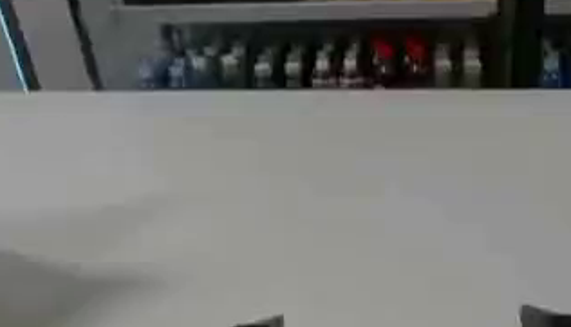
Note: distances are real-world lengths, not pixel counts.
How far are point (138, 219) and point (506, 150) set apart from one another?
1.055 feet

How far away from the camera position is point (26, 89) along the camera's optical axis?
2319mm

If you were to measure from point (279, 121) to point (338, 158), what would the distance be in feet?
0.360

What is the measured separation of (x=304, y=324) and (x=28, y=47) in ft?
7.043

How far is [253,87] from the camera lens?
153.5cm

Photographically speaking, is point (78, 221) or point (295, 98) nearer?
point (78, 221)

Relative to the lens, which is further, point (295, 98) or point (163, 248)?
point (295, 98)

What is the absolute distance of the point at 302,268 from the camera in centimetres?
41.1

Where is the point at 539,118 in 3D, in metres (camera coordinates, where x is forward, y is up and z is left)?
(0.580, 0.047, -0.258)

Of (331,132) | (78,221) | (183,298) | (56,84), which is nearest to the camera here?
(183,298)

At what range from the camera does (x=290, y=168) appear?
0.543m

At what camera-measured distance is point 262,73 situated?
4.873 ft

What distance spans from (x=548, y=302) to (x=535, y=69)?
1.011 meters

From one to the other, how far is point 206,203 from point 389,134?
7.53 inches

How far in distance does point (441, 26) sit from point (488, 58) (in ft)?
0.555

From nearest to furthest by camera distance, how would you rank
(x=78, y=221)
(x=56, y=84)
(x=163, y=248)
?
(x=163, y=248)
(x=78, y=221)
(x=56, y=84)

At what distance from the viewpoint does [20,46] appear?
224.9 centimetres

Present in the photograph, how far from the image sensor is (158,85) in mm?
1559

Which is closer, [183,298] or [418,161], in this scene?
[183,298]

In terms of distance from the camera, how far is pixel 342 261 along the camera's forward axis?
16.18 inches

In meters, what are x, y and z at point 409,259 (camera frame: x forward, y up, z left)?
(0.402, -0.066, -0.085)

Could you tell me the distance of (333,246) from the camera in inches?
16.85

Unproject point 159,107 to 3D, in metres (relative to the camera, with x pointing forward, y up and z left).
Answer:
(0.711, 0.061, 0.136)
